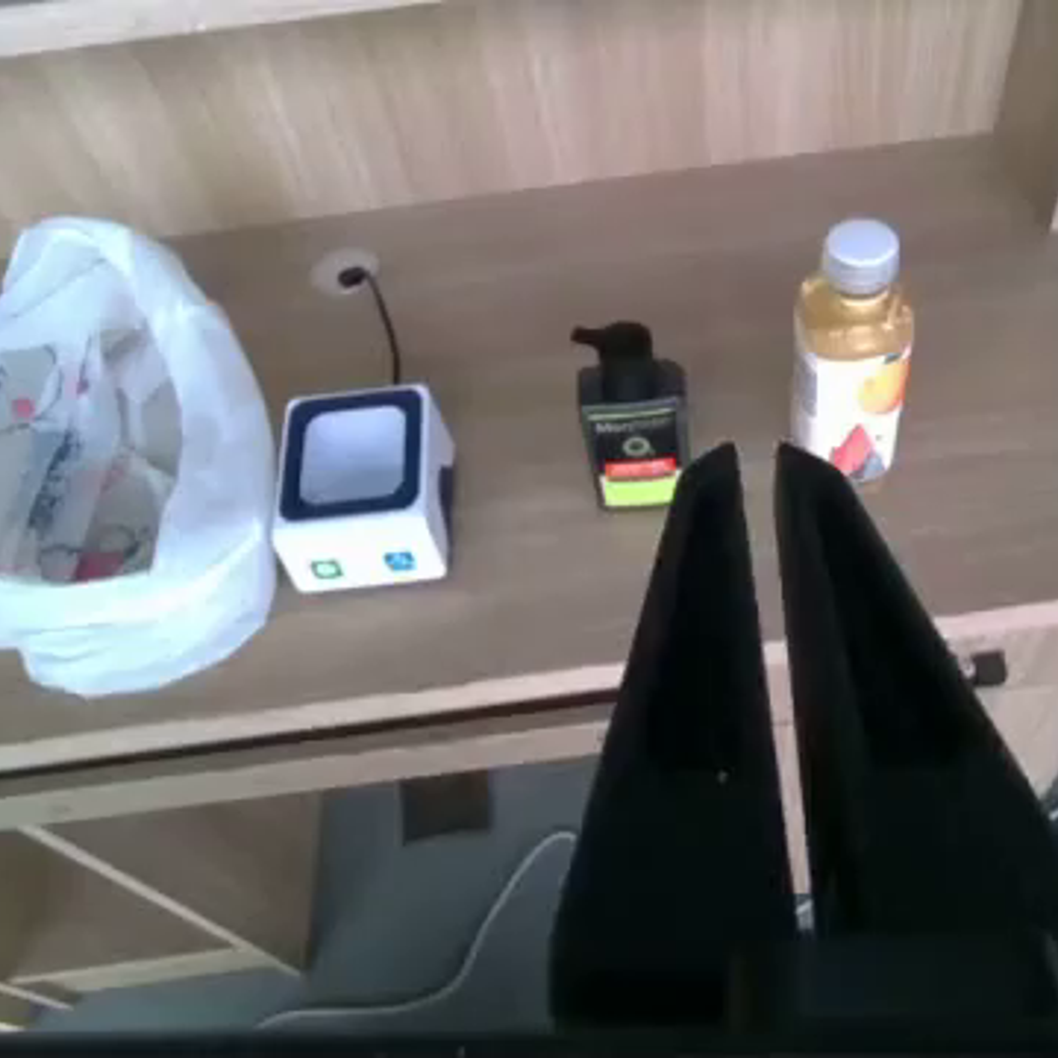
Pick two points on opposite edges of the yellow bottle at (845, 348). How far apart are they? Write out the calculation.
Actual size ~ 5.9 cm
Opposite edges: (798, 346), (910, 351)
Size in pixels = sqrt((910 - 798)**2 + (351 - 346)**2) = 112 px
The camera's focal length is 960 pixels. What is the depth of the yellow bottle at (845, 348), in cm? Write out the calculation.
Distance from the camera = focal length * actual size / size in pixels = 960 * 5.9 / 112 = 50.6 cm
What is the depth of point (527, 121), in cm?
77.4
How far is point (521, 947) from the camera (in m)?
1.130
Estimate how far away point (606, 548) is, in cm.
61.2
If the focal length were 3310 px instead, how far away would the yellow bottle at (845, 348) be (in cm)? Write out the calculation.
Distance from the camera = focal length * actual size / size in pixels = 3310 * 5.9 / 112 = 174.4 cm
